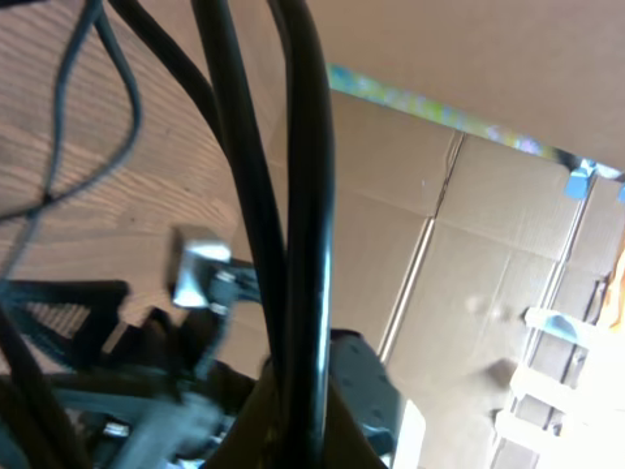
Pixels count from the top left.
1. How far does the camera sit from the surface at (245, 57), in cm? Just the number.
66.6
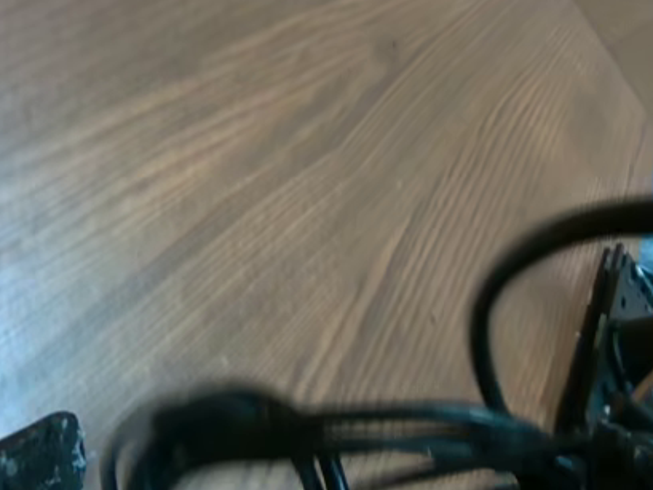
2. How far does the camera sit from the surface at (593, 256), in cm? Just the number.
54.2
